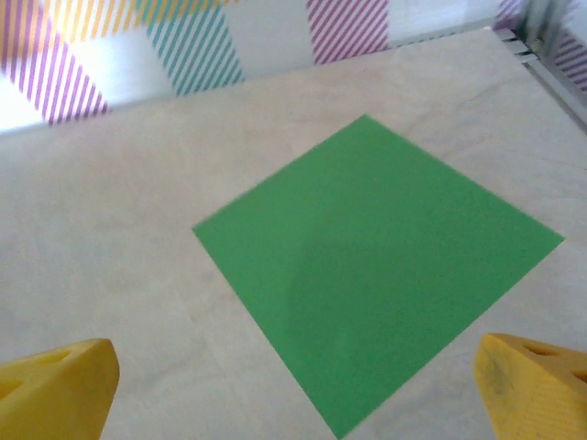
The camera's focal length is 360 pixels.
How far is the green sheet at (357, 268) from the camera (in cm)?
27.4
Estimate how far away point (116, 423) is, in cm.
22.2
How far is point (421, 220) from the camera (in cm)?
27.0
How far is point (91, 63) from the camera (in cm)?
40.3
